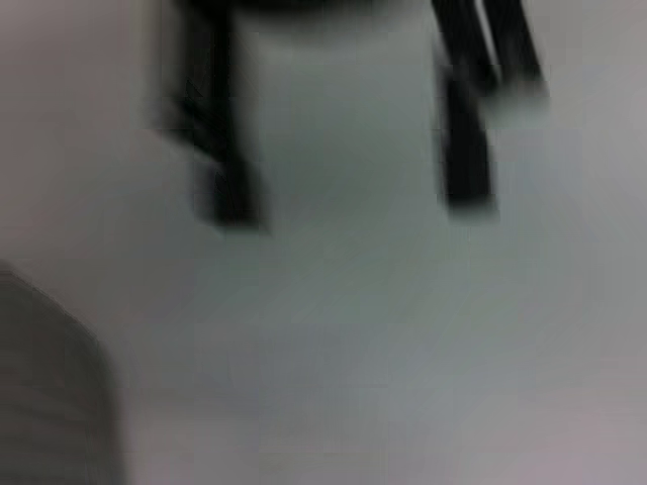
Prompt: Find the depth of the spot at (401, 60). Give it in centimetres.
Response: approximately 36.7 centimetres

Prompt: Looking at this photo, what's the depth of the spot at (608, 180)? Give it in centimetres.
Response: approximately 33.0 centimetres

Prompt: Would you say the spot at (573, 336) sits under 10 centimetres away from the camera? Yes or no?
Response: no

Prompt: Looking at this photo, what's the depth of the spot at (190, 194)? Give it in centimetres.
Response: approximately 34.4 centimetres

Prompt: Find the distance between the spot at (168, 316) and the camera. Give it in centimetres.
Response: approximately 31.7 centimetres

